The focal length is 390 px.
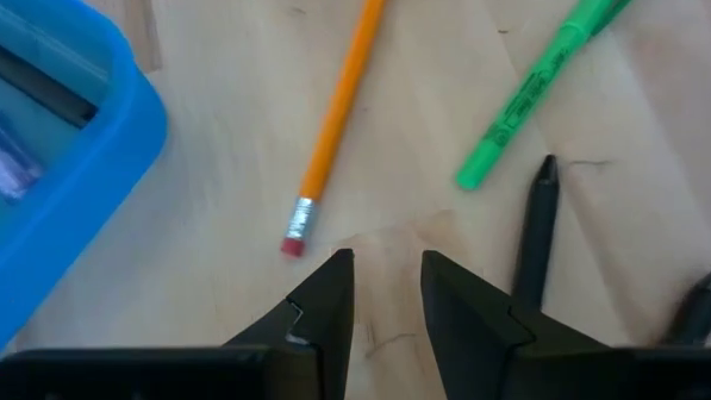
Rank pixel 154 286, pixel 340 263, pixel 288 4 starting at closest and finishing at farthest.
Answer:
pixel 340 263
pixel 154 286
pixel 288 4

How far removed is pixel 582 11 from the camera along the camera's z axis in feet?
0.51

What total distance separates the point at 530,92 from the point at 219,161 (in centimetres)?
12.0

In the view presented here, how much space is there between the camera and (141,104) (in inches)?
4.54

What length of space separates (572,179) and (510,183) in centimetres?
2.5

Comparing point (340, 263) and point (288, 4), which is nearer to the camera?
point (340, 263)

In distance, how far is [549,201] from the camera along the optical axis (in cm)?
13.7

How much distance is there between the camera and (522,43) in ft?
0.53

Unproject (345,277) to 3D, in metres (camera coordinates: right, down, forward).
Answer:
(-0.002, 0.017, 0.086)

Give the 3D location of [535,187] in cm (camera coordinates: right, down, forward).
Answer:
(6.5, -0.5, 14.0)

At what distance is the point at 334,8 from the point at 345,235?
96 mm

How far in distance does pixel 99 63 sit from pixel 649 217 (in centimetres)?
21.1

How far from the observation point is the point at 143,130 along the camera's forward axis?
12.2 cm

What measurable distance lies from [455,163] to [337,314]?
9.4cm

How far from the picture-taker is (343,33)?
0.16 meters

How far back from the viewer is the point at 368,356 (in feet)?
0.42

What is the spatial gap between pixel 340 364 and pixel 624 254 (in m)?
0.12

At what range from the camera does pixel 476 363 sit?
0.228 ft

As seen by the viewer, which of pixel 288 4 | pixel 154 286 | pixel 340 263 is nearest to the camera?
pixel 340 263

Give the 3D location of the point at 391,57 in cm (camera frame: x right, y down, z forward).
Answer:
(1.5, -5.8, 15.7)

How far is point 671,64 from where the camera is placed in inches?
6.33

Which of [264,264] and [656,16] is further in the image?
[656,16]

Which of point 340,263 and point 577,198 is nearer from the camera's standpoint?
point 340,263
